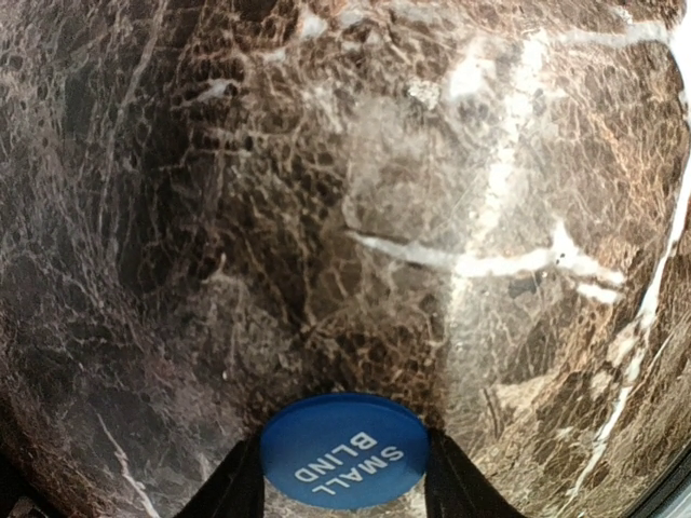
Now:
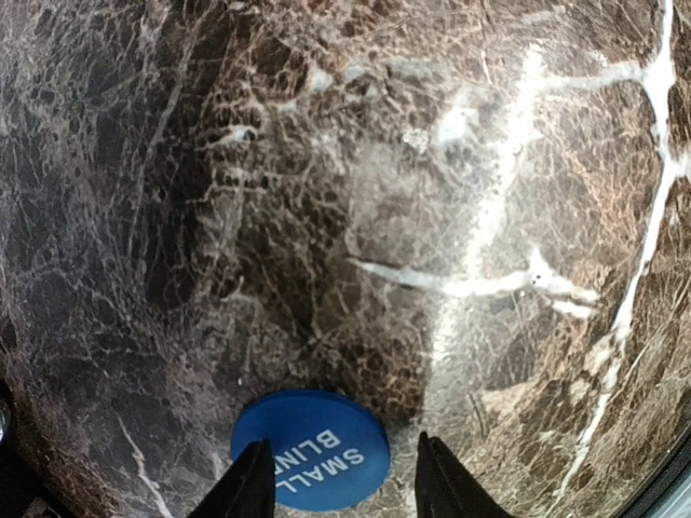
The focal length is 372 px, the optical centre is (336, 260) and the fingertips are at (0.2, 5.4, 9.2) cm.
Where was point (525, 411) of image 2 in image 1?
[543, 407]
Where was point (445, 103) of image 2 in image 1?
[457, 52]
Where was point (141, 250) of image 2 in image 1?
[112, 227]
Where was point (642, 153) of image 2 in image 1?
[671, 121]
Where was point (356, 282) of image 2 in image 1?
[356, 259]
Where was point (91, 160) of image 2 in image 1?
[59, 128]
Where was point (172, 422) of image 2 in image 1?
[153, 419]
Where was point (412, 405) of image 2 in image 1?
[420, 401]
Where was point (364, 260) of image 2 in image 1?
[365, 234]
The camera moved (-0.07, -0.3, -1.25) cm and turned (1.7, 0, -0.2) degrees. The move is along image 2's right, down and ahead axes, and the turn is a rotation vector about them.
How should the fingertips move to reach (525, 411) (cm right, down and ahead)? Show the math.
Match in image 1: (543, 407)
Lens distortion: too large to triangulate
Depth by eye ≈ 10.1 cm
Right of the camera ≈ 6.0 cm
Down from the camera ≈ 4.8 cm
Offset = (right, down, depth) - fingertips = (6.0, 4.8, 10.1) - (0.2, 5.4, 9.2) = (5.8, -0.6, 0.9) cm
Between the fingers? no
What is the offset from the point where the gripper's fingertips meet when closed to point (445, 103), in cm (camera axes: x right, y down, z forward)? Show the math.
Match in image 1: (457, 52)
Lens distortion: too large to triangulate
Depth by eye ≈ 7.3 cm
Right of the camera ≈ 2.4 cm
Down from the camera ≈ -3.4 cm
Offset = (right, down, depth) - fingertips = (2.4, -3.4, 7.3) - (0.2, 5.4, 9.2) = (2.2, -8.8, -1.9) cm
Between the fingers? no
